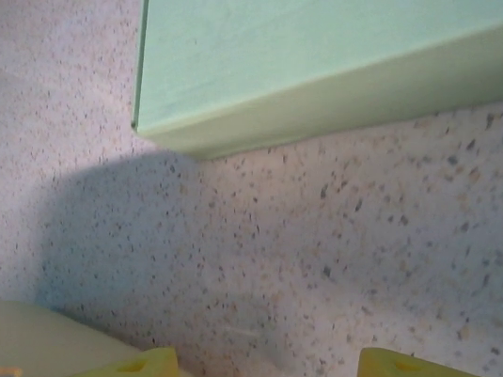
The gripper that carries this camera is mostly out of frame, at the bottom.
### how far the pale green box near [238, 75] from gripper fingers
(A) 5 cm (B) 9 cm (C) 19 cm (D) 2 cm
B

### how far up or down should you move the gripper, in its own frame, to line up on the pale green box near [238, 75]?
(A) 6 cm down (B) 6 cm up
B

